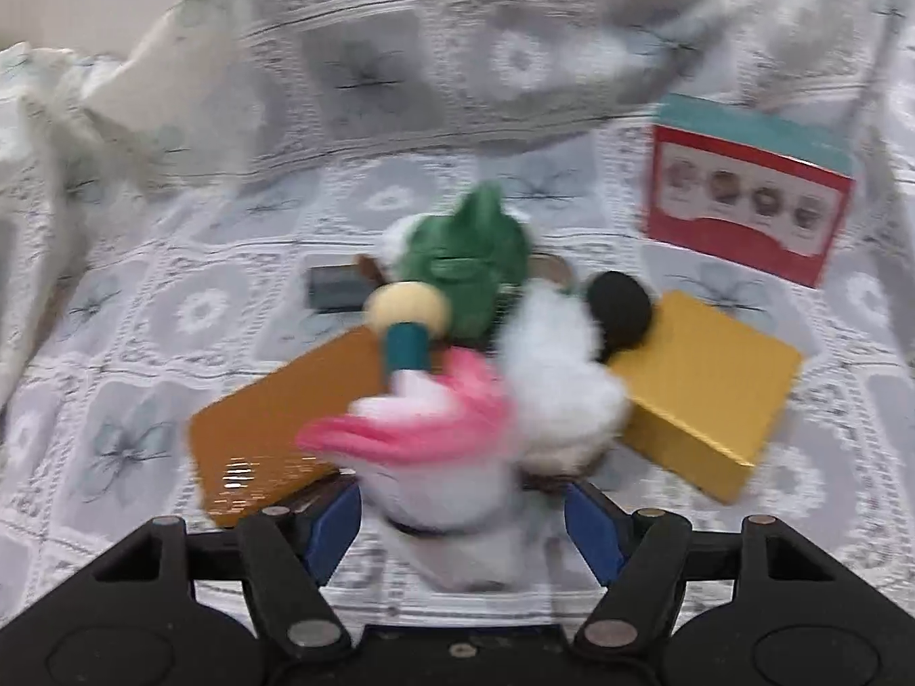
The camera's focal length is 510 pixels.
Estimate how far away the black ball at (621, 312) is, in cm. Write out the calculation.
Actual size: about 3.7 cm
Edge pixels: (612, 271), (629, 347)
Apparent size = sqrt((629 - 612)^2 + (347 - 271)^2) = 78 px
Distance from the camera = focal length * actual size / apparent size = 510 * 3.7 / 78 = 24.2 cm
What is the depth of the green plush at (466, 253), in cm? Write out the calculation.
Actual size: about 5.8 cm
Edge pixels: (435, 215), (505, 300)
Apparent size = sqrt((505 - 435)^2 + (300 - 215)^2) = 110 px
Distance from the camera = focal length * actual size / apparent size = 510 * 5.8 / 110 = 26.9 cm
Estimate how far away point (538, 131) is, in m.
0.385
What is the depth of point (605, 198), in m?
0.382
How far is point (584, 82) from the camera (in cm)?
34.2
